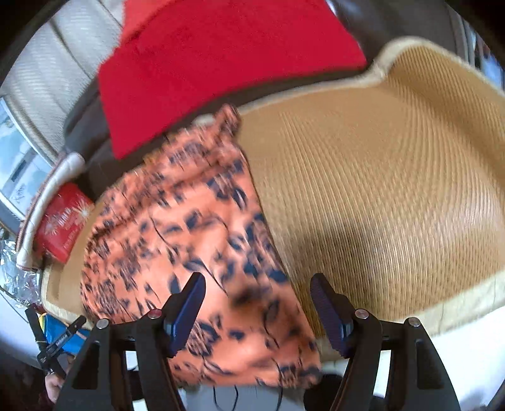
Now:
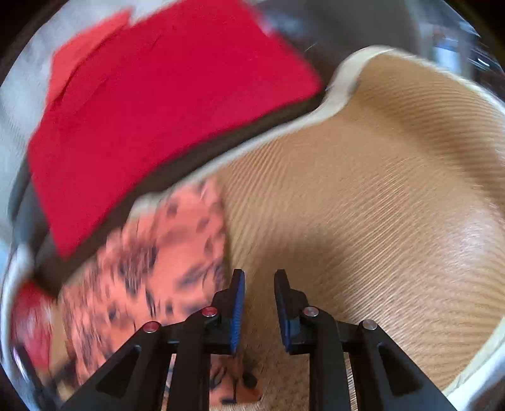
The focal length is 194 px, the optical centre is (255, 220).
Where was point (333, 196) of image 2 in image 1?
[342, 123]
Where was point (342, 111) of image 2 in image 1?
[381, 82]
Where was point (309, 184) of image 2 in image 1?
[329, 115]
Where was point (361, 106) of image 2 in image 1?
[398, 82]
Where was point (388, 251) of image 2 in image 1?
[368, 156]
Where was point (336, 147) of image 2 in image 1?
[359, 99]
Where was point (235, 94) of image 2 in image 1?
[294, 52]
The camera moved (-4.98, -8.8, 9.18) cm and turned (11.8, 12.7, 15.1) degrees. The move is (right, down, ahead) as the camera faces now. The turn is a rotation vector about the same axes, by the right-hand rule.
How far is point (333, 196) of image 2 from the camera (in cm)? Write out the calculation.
In image 1: (342, 123)
Lens distortion: too large to triangulate
Depth ≈ 20.3 cm
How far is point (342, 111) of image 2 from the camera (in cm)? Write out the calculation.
In image 1: (381, 82)
Lens distortion: too large to triangulate
Depth ≈ 32.1 cm
